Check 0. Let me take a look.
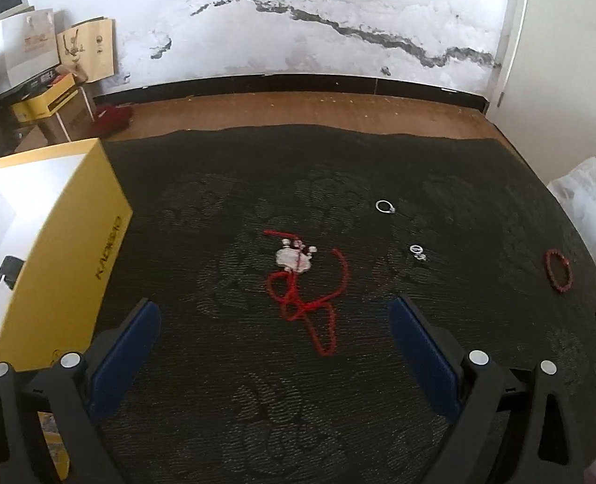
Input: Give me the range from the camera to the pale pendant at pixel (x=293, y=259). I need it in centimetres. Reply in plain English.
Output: The pale pendant at pixel (x=293, y=259) sits about 26.2 cm away.
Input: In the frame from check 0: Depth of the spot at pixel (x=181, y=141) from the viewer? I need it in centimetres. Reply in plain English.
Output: I'd estimate 37.9 cm.
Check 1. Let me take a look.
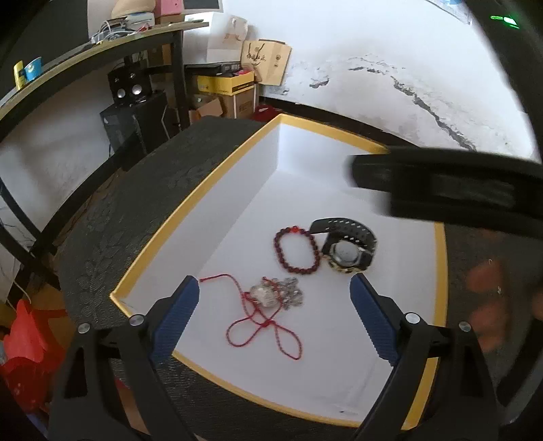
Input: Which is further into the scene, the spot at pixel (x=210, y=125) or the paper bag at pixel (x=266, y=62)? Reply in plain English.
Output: My answer is the paper bag at pixel (x=266, y=62).
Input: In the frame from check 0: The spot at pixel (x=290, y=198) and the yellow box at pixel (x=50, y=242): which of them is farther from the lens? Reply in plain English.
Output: The spot at pixel (x=290, y=198) is deeper.
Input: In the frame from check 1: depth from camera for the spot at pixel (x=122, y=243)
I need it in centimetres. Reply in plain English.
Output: 24.7 cm from the camera.
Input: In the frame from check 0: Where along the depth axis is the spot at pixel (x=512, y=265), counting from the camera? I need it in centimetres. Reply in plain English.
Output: Close to 27.2 cm.
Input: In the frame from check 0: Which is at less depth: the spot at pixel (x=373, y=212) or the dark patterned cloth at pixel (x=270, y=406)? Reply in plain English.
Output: I'd say the dark patterned cloth at pixel (x=270, y=406).
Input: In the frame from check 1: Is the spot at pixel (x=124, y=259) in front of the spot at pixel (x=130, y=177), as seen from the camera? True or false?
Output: true
